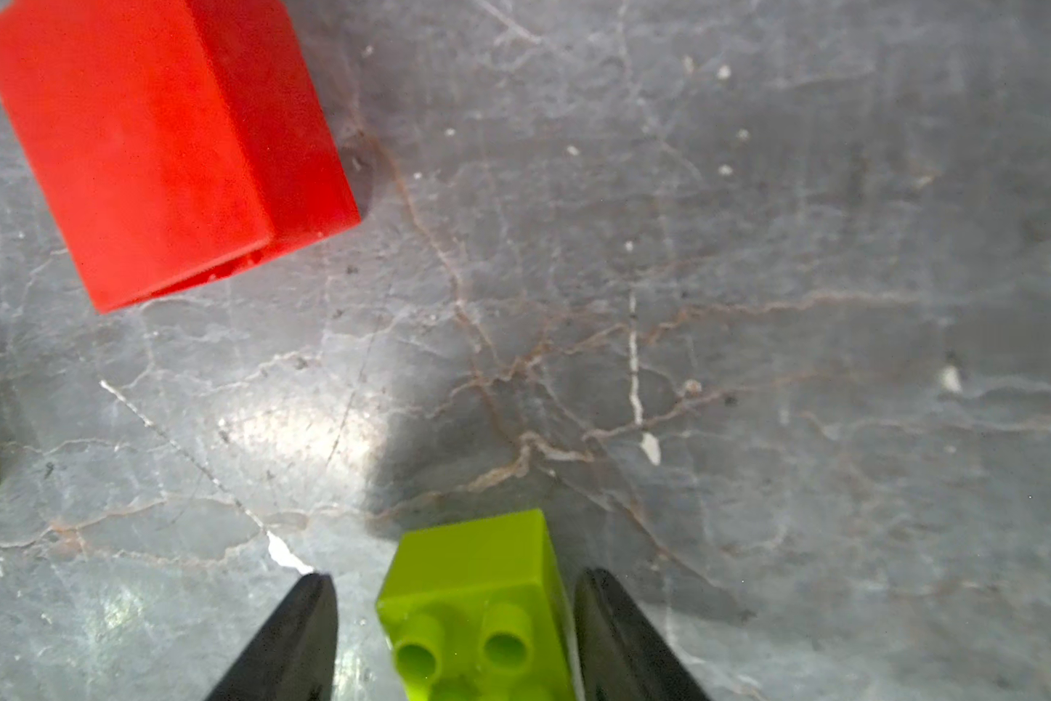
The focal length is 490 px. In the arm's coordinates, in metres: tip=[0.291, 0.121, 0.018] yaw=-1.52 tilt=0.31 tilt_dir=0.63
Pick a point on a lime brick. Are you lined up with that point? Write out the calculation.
Lime brick: pixel (478, 630)
Going straight down, the gripper lands at: (457, 595)
Gap right in the image ≈ 0.005 m
Gap up in the image ≈ 0.001 m
Image right, in the arm's axes = (cos(yaw), sin(yaw)) = (cos(-1.52), sin(-1.52)) = (0.051, -0.999)
Image up, in the arm's axes = (-sin(yaw), cos(yaw)) = (0.999, 0.051)
Move = gap right × image right + gap up × image up = 0.005 × (0.051, -0.999) + 0.001 × (0.999, 0.051) = (0.001, -0.005) m
Goal = tip + move = (0.291, 0.121) + (0.001, -0.005) = (0.292, 0.116) m
Length of the move = √(0.001² + (-0.005)²) = 0.005 m
Lined up (within 0.02 m)? 0.005 < 0.02, so yes
